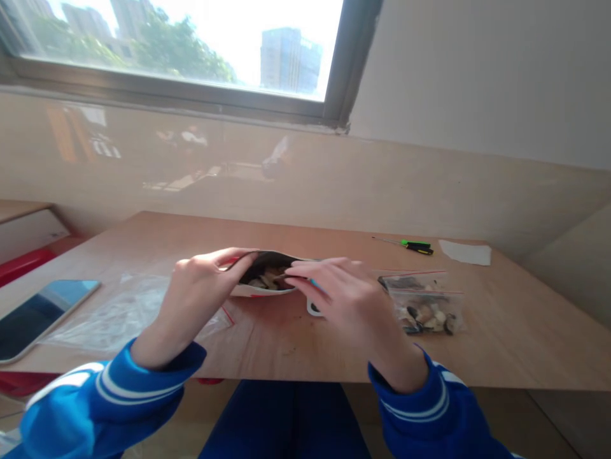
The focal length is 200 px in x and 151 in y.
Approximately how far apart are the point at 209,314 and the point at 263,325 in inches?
8.62

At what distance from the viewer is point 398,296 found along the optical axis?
16.19 inches

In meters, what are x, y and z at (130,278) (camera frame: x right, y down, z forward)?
(-0.328, 0.123, 0.393)

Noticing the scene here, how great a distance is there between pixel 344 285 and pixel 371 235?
1.829ft

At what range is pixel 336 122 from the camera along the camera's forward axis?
499 mm

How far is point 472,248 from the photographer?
675 mm

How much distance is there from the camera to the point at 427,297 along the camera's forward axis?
0.416 meters

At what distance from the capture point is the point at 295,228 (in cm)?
68.5

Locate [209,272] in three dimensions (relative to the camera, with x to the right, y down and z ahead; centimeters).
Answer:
(-9.4, 5.6, 20.2)

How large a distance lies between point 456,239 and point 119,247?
3.342 feet

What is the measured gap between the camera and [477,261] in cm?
61.3

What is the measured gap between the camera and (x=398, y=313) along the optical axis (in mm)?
381

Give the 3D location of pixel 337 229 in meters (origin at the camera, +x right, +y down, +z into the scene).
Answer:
(0.111, 0.000, 0.699)

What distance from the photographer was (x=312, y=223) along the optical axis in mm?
702

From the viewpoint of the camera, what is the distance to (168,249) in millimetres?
520

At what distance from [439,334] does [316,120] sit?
672mm
